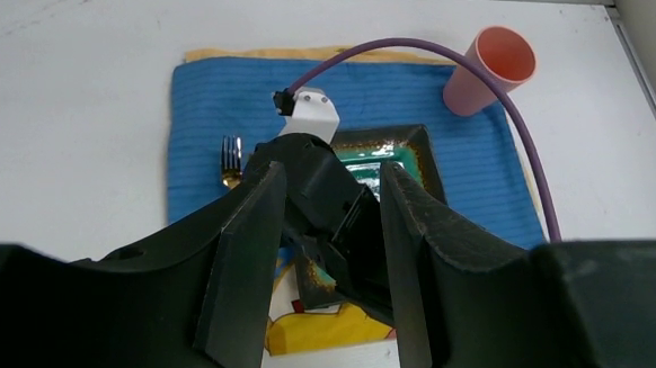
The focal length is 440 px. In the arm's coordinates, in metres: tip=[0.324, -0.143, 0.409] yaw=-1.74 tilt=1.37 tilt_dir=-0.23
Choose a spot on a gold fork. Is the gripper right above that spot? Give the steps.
Gold fork: pixel (232, 147)
Where the gripper would land: (255, 291)
Offset right in the picture ≈ -0.042 m
Offset up in the picture ≈ 0.162 m
Picture right, in the arm's axes = (cos(yaw), sin(yaw)) = (cos(-1.74), sin(-1.74)) = (-0.168, -0.986)
Picture up, in the arm's axes = (-sin(yaw), cos(yaw)) = (0.986, -0.168)
Move = offset right × picture right + offset up × picture up = -0.042 × (-0.168, -0.986) + 0.162 × (0.986, -0.168) = (0.167, 0.014) m
Goal = tip + move = (0.324, -0.143) + (0.167, 0.014) = (0.491, -0.129) m
Length of the move = √(0.167² + 0.014²) = 0.168 m
Lined up (within 0.02 m)? 0.168 ≥ 0.02, so no
